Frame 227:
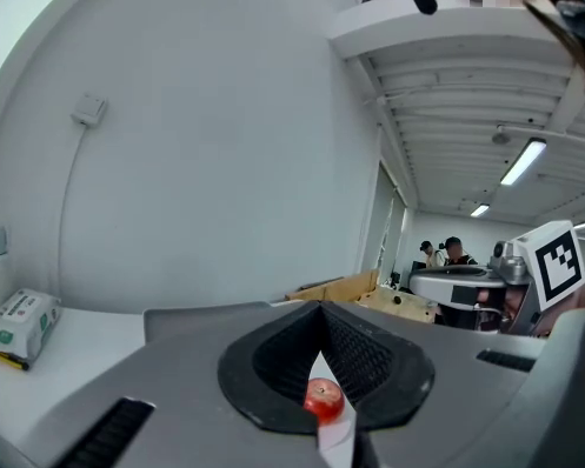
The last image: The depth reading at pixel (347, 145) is 1225 millimetres.
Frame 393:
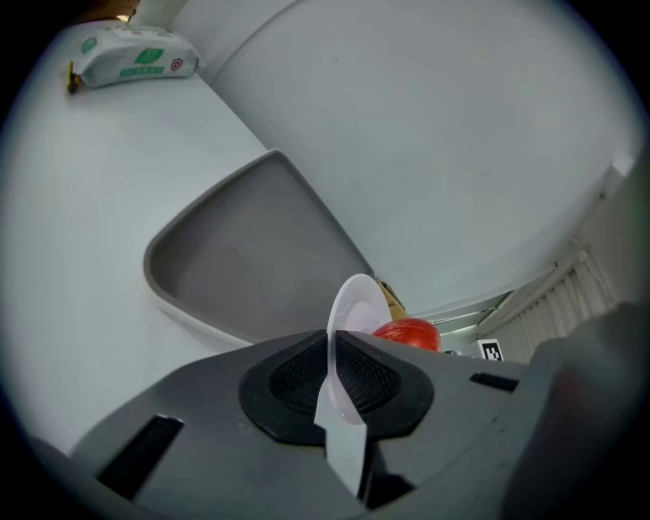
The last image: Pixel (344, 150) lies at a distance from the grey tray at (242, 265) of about 372 millimetres.
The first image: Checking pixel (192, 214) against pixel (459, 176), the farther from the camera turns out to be pixel (459, 176).
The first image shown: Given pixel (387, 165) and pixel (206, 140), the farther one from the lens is pixel (387, 165).
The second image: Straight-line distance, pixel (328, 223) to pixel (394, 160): 264 millimetres.
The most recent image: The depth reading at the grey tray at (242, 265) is 139 millimetres.
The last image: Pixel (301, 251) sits 218 millimetres from the camera.
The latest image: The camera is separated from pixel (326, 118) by 281 millimetres.
